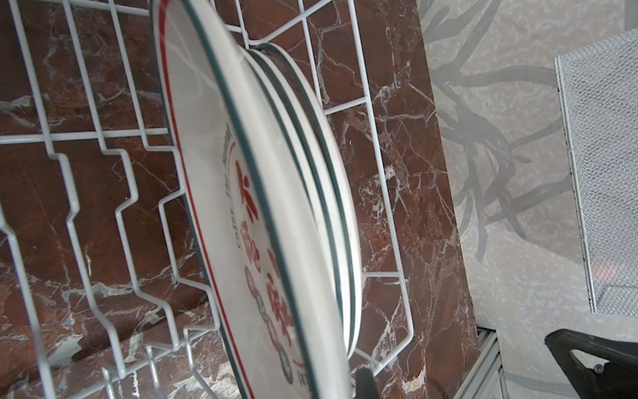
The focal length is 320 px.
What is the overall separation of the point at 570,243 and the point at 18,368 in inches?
27.52

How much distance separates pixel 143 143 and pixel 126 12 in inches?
3.76

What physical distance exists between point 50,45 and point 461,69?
59.7cm

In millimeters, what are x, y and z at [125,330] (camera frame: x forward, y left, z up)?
(249, 138, -88)

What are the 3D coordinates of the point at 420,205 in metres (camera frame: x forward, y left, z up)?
(0.520, -0.168, -0.009)

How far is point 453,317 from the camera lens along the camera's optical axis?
1.832ft

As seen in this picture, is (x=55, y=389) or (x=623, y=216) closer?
(x=55, y=389)

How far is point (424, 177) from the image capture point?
532mm

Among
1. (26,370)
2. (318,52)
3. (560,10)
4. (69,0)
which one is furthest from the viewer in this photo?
(560,10)

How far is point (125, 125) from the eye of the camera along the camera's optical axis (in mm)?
258

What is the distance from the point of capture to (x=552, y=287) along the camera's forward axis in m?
0.567

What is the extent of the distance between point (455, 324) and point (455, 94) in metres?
0.405

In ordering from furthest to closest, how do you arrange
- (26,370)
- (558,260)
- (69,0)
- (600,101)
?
(558,260) → (600,101) → (69,0) → (26,370)

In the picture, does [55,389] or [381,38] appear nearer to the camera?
[55,389]

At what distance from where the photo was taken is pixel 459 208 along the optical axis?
0.666 metres

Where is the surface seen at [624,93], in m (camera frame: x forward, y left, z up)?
(0.427, -0.437, 0.141)

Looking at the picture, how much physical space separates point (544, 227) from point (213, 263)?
602mm

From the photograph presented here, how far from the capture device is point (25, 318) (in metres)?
0.216

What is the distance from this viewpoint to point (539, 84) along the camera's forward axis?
0.519 m

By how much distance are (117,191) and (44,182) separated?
4.0cm

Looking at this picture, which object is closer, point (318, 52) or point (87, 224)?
point (87, 224)

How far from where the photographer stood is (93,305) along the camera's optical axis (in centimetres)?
21.4

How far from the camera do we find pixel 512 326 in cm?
63.7
